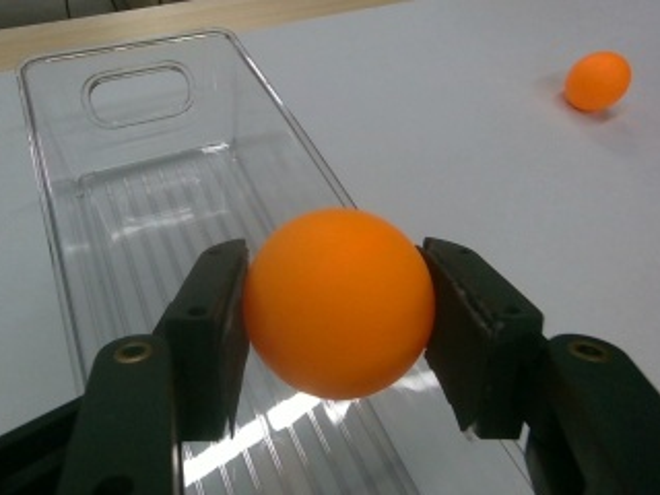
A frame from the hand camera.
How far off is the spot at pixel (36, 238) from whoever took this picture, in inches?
about 8.5in
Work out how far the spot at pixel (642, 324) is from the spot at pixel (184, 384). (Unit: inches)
about 9.9in
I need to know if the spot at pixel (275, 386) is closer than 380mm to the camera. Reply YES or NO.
YES
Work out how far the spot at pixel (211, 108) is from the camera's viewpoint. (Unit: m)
about 0.250m
